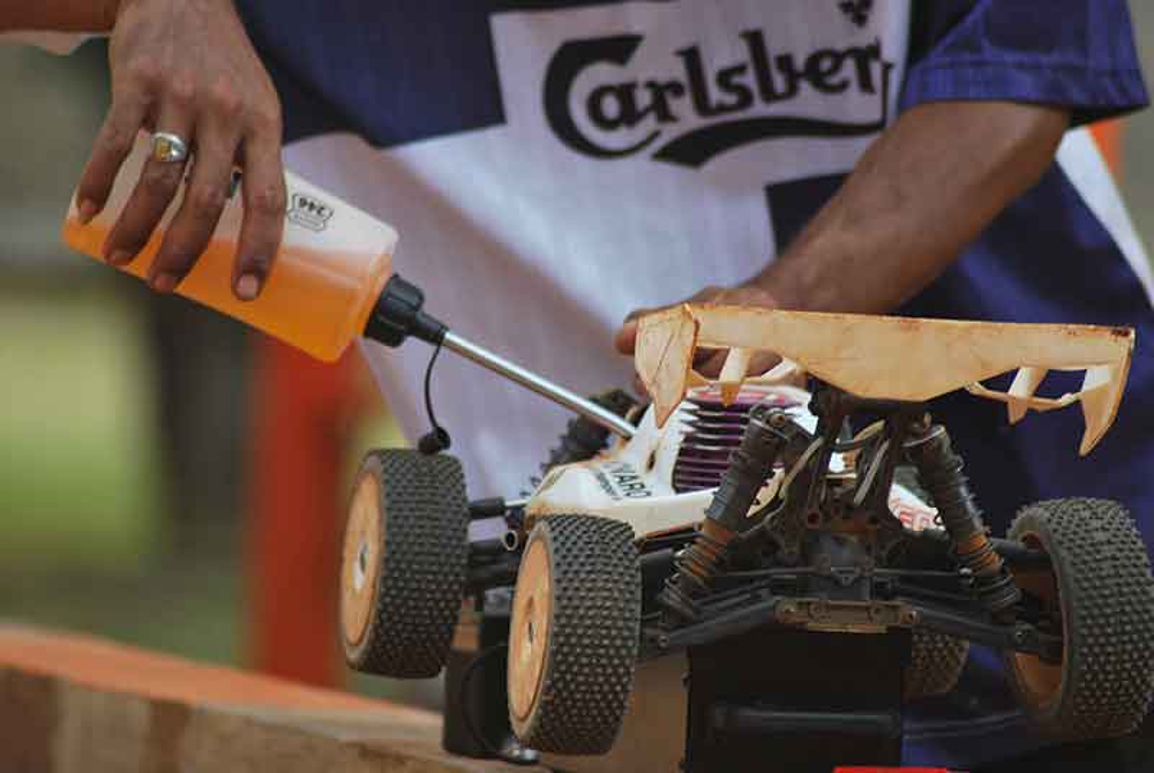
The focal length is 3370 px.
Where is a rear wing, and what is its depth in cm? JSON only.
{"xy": [887, 356], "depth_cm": 126.3}
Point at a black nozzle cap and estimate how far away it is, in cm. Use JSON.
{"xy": [403, 316], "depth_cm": 152.0}
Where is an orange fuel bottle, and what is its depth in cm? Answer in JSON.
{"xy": [315, 281], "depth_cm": 150.3}
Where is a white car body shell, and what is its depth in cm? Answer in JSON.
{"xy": [652, 476], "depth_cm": 141.1}
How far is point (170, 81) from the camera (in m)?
1.48
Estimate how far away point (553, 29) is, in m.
1.81
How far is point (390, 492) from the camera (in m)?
1.42
